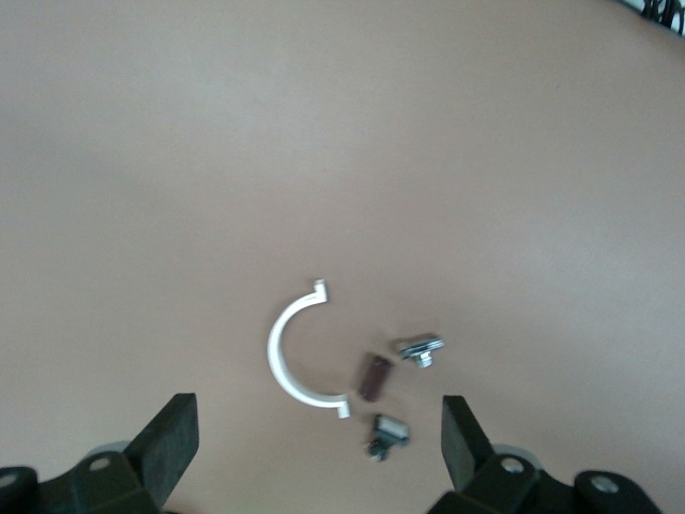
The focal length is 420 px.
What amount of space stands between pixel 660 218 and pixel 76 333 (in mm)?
846

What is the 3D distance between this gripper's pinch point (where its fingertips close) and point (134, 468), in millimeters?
69

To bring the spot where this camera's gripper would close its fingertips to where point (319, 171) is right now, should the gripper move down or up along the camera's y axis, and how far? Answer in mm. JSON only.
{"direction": "up", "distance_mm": 184}

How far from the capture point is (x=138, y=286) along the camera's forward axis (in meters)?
0.597

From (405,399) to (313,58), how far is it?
49.2 centimetres

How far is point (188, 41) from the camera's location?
545mm

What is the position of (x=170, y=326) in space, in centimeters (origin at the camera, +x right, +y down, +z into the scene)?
(-25.6, 9.4, 60.4)

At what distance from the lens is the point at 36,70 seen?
55.7 cm

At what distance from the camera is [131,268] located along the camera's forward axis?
593 millimetres

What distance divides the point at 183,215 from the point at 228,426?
321 mm

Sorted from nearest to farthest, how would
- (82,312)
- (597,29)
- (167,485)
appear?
(167,485) < (597,29) < (82,312)

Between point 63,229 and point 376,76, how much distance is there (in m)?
0.488

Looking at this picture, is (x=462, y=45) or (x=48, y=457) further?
(x=48, y=457)

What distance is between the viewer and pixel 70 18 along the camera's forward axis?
21.49 inches

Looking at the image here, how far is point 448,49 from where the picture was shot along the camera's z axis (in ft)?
1.758

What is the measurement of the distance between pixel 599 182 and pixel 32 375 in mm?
865

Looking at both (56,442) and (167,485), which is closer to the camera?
(167,485)

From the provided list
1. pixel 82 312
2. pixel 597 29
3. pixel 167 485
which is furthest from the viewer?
pixel 82 312

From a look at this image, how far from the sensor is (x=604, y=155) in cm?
54.9

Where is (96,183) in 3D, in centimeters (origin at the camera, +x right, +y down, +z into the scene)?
(-34.9, -10.9, 57.7)

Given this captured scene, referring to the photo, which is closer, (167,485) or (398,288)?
(167,485)

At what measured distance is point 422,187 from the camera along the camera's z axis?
0.563 meters

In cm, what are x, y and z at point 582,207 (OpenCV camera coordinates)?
(32.2, -7.4, 55.9)

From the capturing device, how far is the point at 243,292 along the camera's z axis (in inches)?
23.34

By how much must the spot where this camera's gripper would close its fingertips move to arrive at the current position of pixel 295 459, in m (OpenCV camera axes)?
(-0.066, 0.239, 0.464)

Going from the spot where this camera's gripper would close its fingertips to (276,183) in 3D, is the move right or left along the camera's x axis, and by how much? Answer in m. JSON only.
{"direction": "left", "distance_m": 0.084}

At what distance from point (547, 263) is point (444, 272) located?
142mm
